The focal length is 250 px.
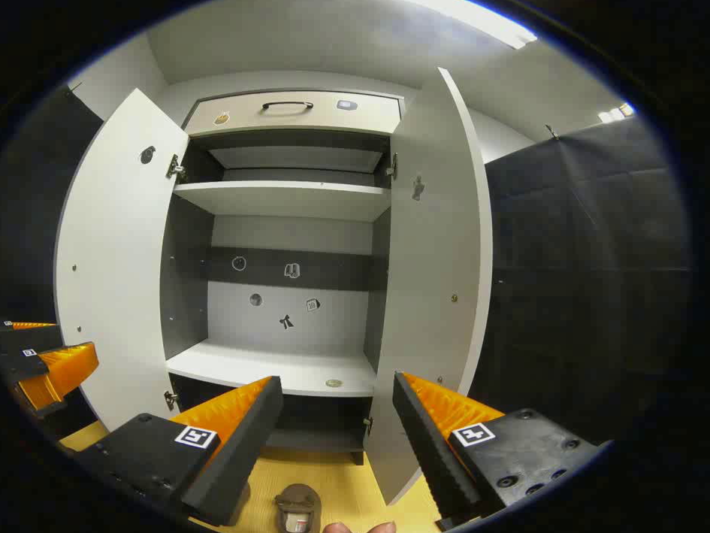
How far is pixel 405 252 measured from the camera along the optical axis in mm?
374

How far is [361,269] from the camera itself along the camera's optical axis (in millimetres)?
733

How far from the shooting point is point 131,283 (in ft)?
0.94

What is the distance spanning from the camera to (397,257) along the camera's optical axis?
0.41 metres

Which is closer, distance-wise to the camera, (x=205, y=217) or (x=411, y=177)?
(x=411, y=177)

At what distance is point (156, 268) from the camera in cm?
37.1

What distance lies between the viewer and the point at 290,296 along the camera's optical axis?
701 millimetres

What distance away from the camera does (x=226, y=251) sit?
675mm

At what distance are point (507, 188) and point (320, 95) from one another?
1020 millimetres

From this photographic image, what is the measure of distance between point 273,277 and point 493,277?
98.0 cm

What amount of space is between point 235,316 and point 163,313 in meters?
0.28

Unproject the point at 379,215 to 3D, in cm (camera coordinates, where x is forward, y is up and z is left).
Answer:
(65.2, 16.0, -6.8)

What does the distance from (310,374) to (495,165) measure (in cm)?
141.2

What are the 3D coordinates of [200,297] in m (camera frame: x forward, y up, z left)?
(0.599, -0.102, 0.453)

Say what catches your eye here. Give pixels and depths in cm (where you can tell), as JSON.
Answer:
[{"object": "cabinet", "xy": [294, 198], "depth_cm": 52.1}, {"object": "floor", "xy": [346, 476]}]

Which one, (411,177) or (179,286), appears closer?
(411,177)

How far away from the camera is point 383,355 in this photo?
417 mm

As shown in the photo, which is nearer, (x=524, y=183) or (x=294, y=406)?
(x=294, y=406)
